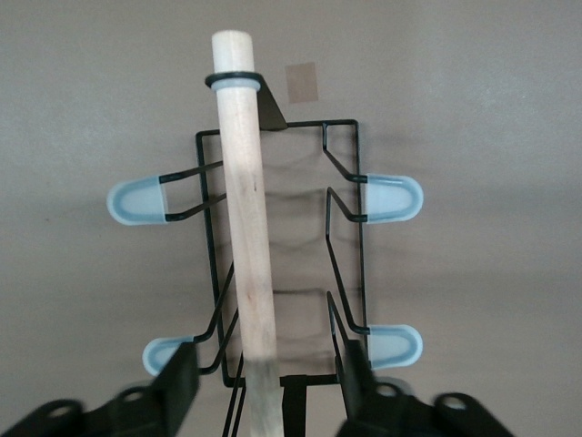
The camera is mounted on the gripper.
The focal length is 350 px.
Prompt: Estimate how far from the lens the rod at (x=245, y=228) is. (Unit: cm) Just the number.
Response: 12.3

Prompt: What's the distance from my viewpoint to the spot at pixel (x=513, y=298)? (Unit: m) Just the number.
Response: 0.305

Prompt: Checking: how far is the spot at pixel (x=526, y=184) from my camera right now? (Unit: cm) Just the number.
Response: 28.9

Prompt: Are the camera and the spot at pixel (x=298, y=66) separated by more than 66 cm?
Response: no

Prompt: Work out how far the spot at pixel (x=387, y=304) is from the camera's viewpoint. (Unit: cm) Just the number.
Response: 31.1

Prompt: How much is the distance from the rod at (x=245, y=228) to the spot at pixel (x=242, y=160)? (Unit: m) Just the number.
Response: 0.023

